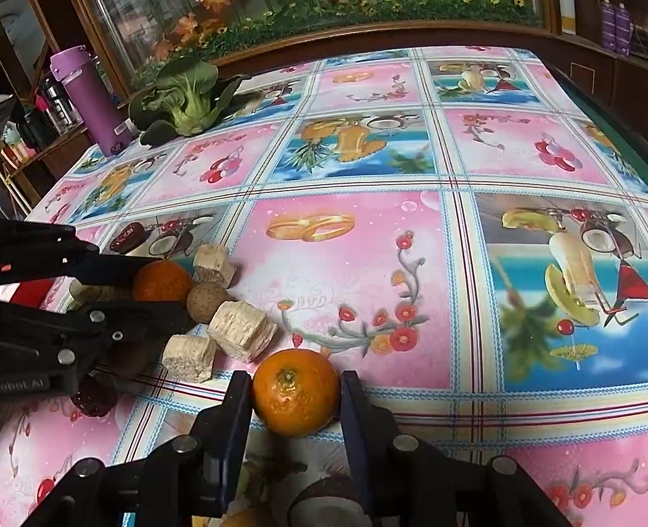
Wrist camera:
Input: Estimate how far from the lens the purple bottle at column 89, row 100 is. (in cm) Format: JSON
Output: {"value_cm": 38.1}
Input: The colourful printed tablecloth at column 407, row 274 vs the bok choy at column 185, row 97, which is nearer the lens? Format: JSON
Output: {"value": "colourful printed tablecloth"}
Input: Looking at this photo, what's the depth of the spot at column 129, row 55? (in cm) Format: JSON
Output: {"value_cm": 105.2}
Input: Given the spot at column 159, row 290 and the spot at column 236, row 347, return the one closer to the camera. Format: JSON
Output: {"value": "spot at column 236, row 347"}
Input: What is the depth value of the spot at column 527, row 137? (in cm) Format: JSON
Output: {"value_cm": 22.3}
